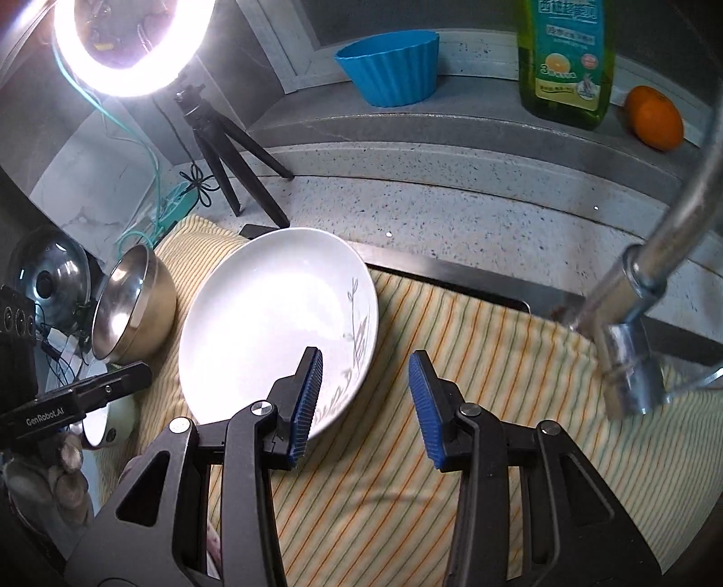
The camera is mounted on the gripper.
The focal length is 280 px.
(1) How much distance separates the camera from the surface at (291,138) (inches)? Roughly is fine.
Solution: 13 inches or so.
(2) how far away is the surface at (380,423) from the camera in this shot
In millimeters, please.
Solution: 161 millimeters or so.
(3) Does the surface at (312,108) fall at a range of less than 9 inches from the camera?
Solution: no
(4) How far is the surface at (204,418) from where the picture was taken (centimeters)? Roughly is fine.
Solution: Maybe 16 centimeters.
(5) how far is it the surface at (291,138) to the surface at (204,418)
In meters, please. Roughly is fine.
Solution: The distance is about 0.34 meters.
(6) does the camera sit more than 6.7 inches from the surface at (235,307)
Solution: yes
